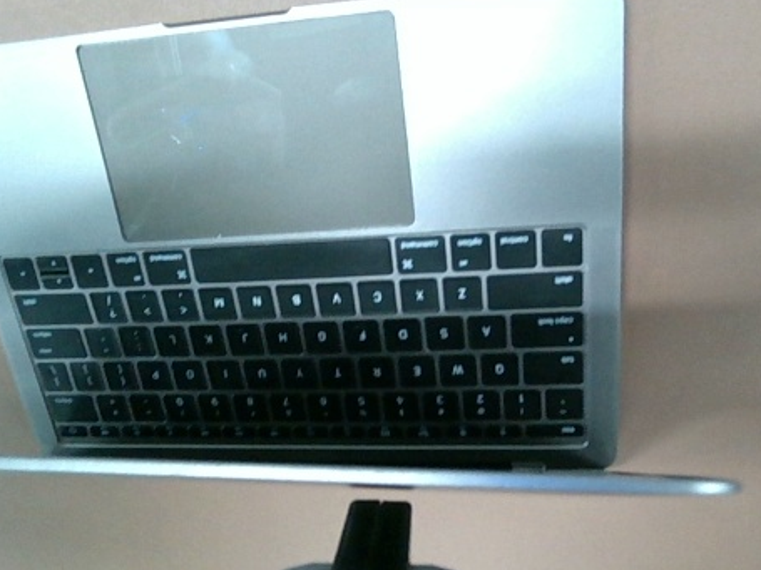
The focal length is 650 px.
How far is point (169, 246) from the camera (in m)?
0.29
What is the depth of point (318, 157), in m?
0.27
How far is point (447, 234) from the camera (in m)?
0.27
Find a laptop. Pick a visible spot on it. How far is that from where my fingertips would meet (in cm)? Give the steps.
Where the fingertips would meet: at (382, 540), depth ≈ 16.4 cm
Laptop: at (311, 239), depth ≈ 28.3 cm
Forward = object depth - fingertip depth = 28.3 - 16.4 = 11.9 cm
Right of the fingertips ≈ -3.9 cm
Down from the fingertips ≈ -8.8 cm
Total distance = √(forward² + right² + down²) = √(11.9² + (-3.9)² + (-8.8)²) = 15.3 cm
